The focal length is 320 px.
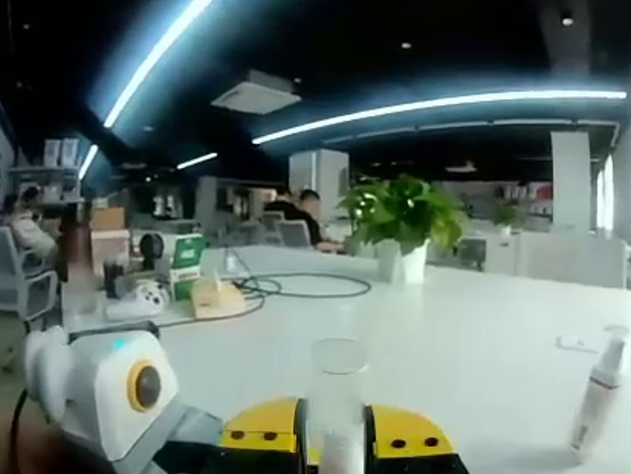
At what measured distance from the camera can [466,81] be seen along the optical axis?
10.652 ft

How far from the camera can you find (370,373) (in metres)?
0.385

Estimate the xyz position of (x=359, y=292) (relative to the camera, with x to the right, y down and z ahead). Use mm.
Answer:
(114, 145, 829)

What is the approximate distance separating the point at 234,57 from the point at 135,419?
3783mm

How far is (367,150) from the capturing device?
18.889ft

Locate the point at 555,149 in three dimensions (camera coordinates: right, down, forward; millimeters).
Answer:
(3830, -1488, 4070)

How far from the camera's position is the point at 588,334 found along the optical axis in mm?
425

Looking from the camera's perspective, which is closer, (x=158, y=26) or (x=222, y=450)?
(x=222, y=450)

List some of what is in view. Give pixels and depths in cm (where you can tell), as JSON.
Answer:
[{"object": "clear cover", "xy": [336, 399]}, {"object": "white table", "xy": [486, 346], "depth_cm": 44.7}]

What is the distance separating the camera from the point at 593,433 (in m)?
0.151

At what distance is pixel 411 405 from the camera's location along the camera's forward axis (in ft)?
0.993

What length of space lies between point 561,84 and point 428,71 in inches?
65.89

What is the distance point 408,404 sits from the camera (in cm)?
30.7

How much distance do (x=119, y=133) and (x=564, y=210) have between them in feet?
24.652

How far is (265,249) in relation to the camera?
177.2 centimetres

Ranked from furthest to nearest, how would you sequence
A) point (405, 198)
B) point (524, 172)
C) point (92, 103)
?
point (524, 172)
point (92, 103)
point (405, 198)

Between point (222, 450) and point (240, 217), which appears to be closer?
point (222, 450)

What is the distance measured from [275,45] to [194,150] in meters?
3.113
